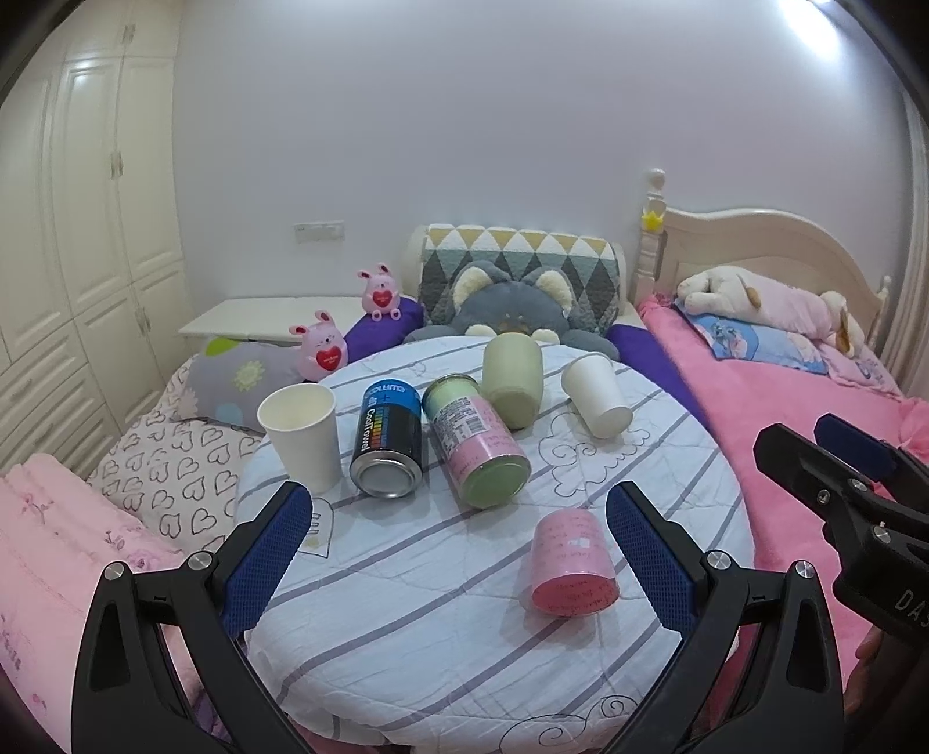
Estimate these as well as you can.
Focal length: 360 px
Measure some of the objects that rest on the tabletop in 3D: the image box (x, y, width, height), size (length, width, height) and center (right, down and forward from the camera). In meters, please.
pink paper cup: [530, 509, 90, 108]; [0.066, 0.063, 0.058]; [0.078, 0.137, 0.226] m
pink and green can: [423, 374, 108, 135]; [0.130, 0.062, 0.062]; [0.001, 0.063, 0.338] m
black and blue can: [350, 379, 72, 120]; [0.104, 0.059, 0.061]; [-0.071, 0.063, 0.336] m

